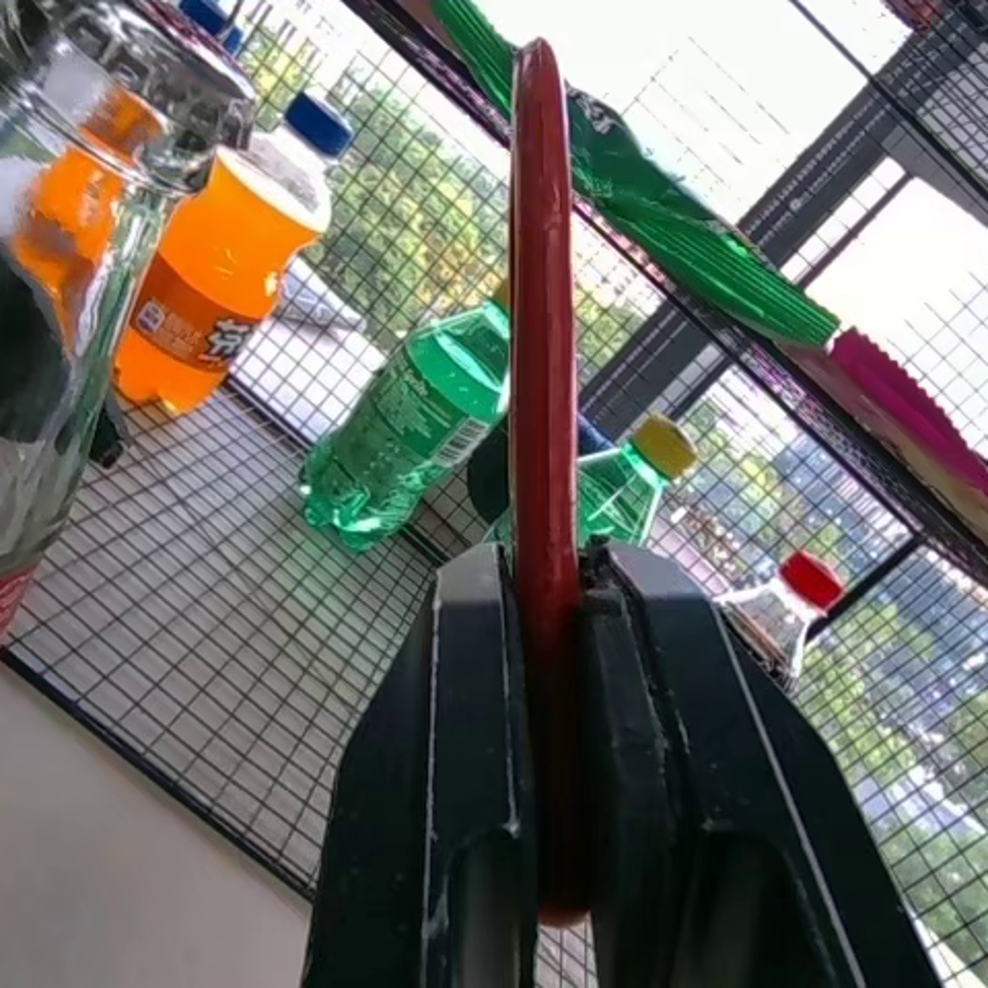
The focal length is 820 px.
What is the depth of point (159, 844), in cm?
21.8
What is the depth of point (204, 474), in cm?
37.4
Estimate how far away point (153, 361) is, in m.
0.360
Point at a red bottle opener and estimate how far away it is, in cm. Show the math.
Pixel: (538, 410)
Opposite edges: (532, 42), (558, 922)
Apparent size = sqrt((558 - 532)^2 + (922 - 42)^2) = 880 px
Physical size: about 9.2 cm
Distance from the camera = focal length * physical size / apparent size = 820 * 9.2 / 880 = 8.6 cm
